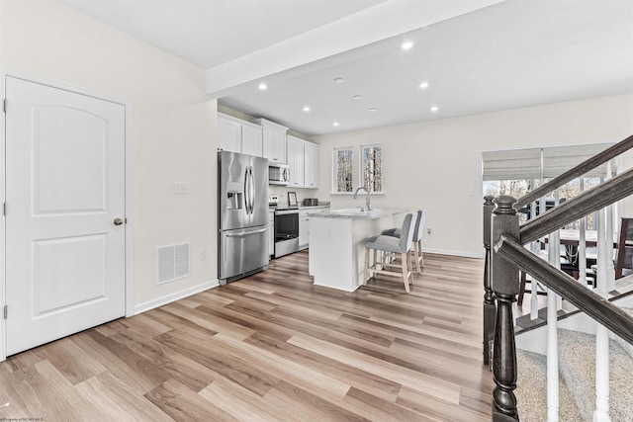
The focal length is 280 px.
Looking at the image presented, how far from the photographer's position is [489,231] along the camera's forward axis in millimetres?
1872

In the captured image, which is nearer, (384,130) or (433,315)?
(433,315)

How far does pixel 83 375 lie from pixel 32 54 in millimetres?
2343

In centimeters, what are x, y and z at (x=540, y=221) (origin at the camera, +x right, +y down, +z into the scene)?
(64, 3, 80)

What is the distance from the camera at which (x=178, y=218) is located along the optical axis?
10.3ft

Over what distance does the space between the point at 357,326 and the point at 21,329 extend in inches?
102

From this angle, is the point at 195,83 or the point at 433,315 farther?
the point at 195,83

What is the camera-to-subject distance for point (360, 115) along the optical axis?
5.19m

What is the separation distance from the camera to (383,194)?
20.1 feet

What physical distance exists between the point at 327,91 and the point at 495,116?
10.3 feet

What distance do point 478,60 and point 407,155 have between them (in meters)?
2.72

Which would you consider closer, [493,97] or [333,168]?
[493,97]

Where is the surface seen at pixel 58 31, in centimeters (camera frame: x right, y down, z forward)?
(-206, -144, 224)

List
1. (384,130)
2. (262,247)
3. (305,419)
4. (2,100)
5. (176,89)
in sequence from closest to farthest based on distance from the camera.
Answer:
(305,419)
(2,100)
(176,89)
(262,247)
(384,130)

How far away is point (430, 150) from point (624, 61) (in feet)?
8.95

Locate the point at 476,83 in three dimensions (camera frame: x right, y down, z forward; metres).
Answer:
(2.14, -1.71, 3.76)

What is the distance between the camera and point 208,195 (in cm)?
348

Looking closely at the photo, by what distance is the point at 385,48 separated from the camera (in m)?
2.39

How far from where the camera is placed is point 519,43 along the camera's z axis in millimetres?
2770

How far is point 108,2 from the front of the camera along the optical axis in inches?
88.7

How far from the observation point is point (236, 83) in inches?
123

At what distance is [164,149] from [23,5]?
1.37 meters

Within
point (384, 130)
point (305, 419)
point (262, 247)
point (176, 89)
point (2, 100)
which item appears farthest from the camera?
point (384, 130)
